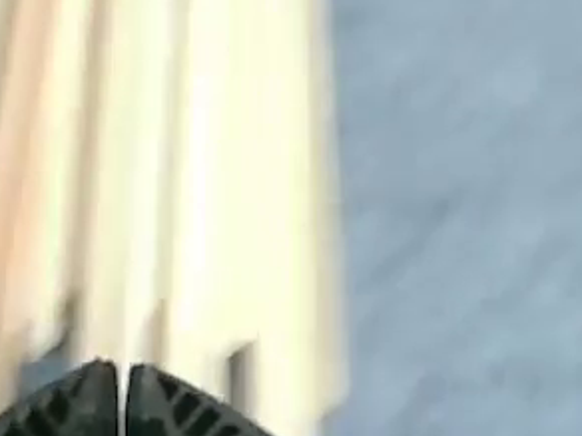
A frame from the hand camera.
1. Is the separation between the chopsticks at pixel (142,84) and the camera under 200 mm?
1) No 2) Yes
2)
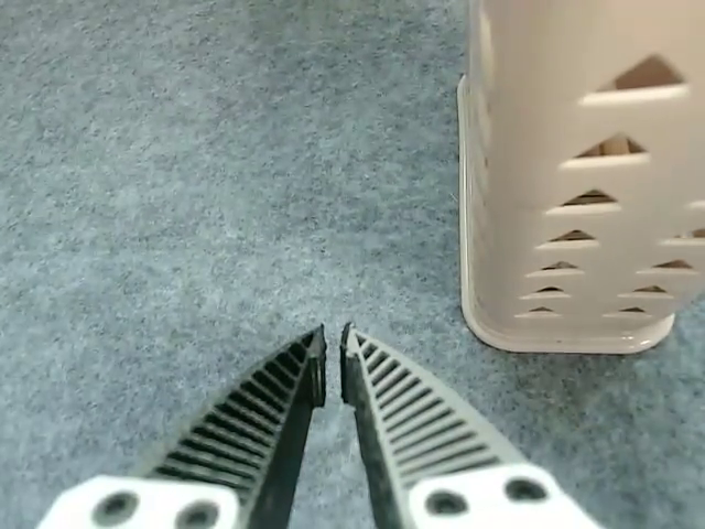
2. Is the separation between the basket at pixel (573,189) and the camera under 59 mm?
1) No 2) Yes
1)
